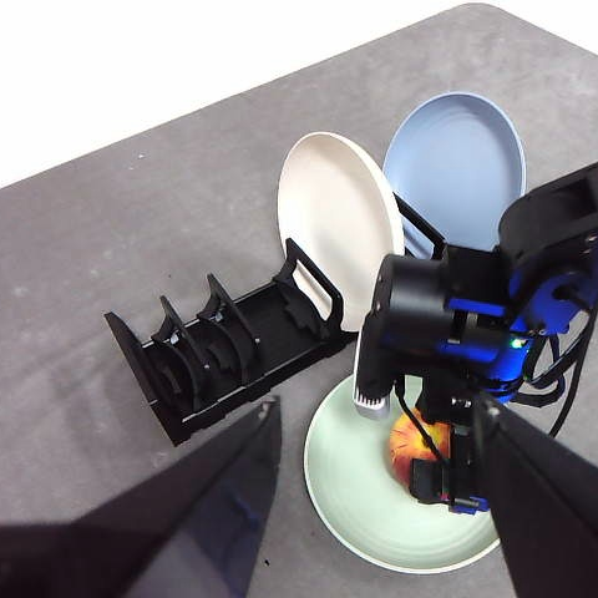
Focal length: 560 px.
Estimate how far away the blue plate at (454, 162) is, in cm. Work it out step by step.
Actual size: about 14.7 cm
Opposite edges: (419, 213), (509, 121)
Size in pixels = sqrt((509 - 419)^2 + (213 - 121)^2) = 129 px
Distance = focal length * actual size / size in pixels = 560 * 14.7 / 129 = 63.8 cm
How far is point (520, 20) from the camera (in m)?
1.068
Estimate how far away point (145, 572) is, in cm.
7.1
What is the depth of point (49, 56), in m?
0.709
